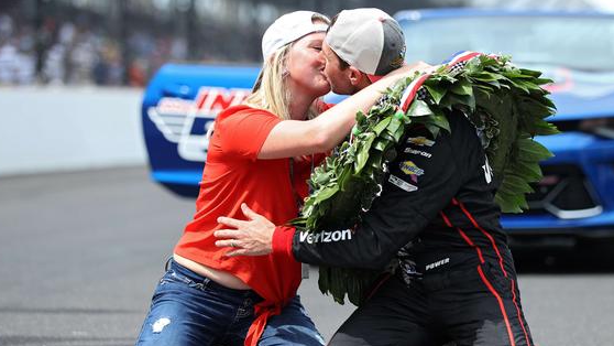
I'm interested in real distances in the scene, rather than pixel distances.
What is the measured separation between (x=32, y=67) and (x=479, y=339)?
3012cm

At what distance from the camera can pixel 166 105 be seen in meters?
15.0

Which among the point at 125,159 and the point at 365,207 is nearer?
the point at 365,207

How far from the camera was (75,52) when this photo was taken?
39.0 metres

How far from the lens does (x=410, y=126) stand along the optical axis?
687cm

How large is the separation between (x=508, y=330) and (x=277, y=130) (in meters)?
1.08

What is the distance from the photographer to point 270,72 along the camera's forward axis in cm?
779

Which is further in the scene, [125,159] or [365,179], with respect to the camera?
[125,159]

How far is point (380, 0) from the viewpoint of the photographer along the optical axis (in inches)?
2620

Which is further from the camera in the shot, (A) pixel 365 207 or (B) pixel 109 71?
(B) pixel 109 71

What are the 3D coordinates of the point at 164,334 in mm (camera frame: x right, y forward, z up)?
(-460, 7455, -521)

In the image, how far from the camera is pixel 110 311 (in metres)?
13.1

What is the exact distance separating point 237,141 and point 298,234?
594mm

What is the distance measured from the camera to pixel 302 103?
786 cm

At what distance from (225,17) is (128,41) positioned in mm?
10255

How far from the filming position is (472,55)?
23.3 feet

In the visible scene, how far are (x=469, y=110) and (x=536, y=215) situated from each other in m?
7.43

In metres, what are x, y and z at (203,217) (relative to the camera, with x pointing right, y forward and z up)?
(-0.35, 7.77, -0.15)

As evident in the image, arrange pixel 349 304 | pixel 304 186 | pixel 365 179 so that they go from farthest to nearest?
pixel 349 304, pixel 304 186, pixel 365 179

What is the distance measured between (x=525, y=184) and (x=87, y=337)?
4.17 metres

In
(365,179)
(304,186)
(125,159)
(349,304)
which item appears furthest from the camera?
(125,159)

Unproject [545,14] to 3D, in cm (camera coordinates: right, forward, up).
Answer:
(186, 1800, 123)

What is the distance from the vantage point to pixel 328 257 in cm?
694
